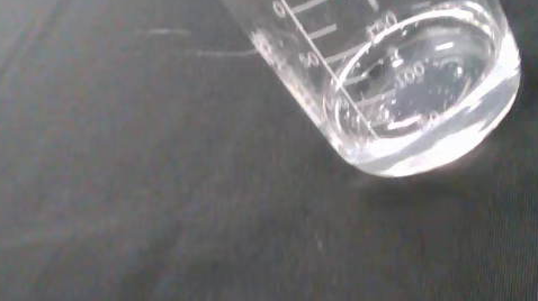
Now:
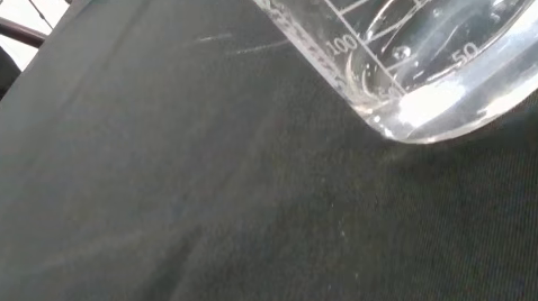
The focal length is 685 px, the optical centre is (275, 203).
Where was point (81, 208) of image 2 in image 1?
[41, 187]
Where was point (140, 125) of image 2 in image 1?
[96, 109]
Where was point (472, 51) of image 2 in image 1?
[435, 117]
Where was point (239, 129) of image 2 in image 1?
[209, 133]
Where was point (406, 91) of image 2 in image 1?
[379, 137]
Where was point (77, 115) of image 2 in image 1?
[16, 85]
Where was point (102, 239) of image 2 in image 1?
[72, 222]
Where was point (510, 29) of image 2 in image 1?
[463, 102]
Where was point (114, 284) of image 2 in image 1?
[93, 267]
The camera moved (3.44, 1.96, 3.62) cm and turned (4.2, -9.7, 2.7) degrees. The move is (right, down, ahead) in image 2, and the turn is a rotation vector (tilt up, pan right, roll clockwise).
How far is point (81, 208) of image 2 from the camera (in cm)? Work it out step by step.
Match in image 1: (41, 187)
Lens distortion: small
Corrected for the turn = (41, 187) rotated by (-4.2, 9.7, -2.7) degrees = (165, 245)
Disparity in x = 165 - 81 = 84 px
Pixels from centre = 165 - 275 = -110 px
Depth = (focal length · move right - pixels from centre · move ahead) / disparity = (685 · 3.44 - (-110) · 3.62) / 84 = (2356.4 - (-398.2)) / 84 = 2754.6 / 84 = 32.8 cm
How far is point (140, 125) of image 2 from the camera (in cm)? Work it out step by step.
Match in image 1: (96, 109)
Lens distortion: small
Corrected for the turn = (96, 109) rotated by (-4.2, 9.7, -2.7) degrees = (214, 167)
Disparity in x = 214 - 140 = 74 px
Pixels from centre = 214 - 275 = -61 px
Depth = (focal length · move right - pixels from centre · move ahead) / disparity = (685 · 3.44 - (-61) · 3.62) / 74 = (2356.4 - (-220.82)) / 74 = 2577.22 / 74 = 34.8 cm
